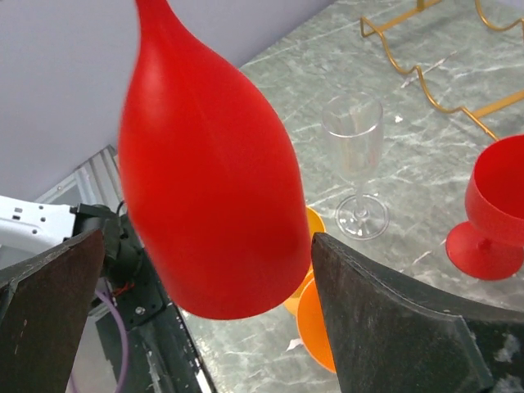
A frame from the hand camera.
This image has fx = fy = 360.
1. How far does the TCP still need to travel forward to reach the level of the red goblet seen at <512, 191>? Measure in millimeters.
135 mm
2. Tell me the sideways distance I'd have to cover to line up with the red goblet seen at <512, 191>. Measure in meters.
right 0.282 m
